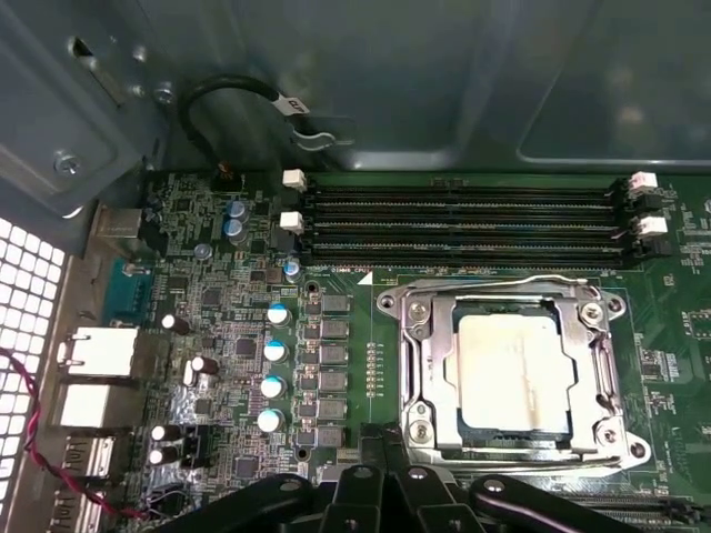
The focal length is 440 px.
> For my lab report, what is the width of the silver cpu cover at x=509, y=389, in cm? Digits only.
8.3
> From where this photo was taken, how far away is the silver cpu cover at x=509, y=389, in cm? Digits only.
16.5
